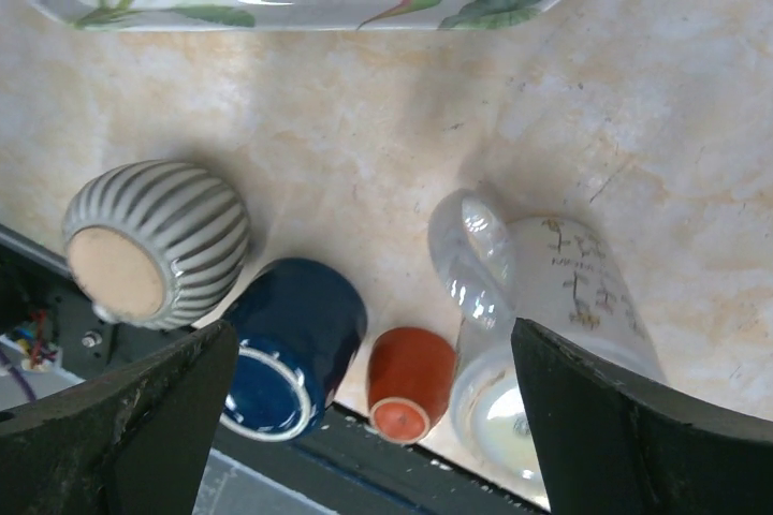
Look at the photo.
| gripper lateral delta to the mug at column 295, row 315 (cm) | 4.8 to the left |
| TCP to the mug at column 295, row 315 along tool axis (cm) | 6.9 |
